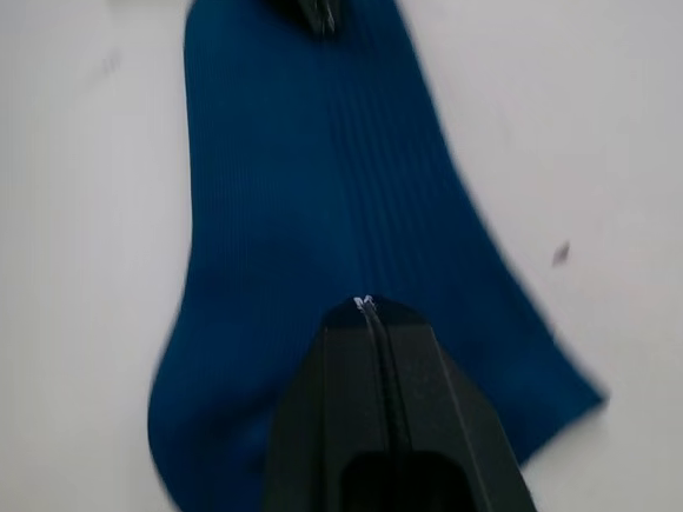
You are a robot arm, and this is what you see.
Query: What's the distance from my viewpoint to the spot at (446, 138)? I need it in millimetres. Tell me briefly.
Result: 136 millimetres or so.
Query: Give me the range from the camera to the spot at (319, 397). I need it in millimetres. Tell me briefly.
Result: Somewhere near 63 millimetres.
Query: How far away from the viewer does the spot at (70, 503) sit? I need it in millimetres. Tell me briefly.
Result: It's about 83 millimetres away.
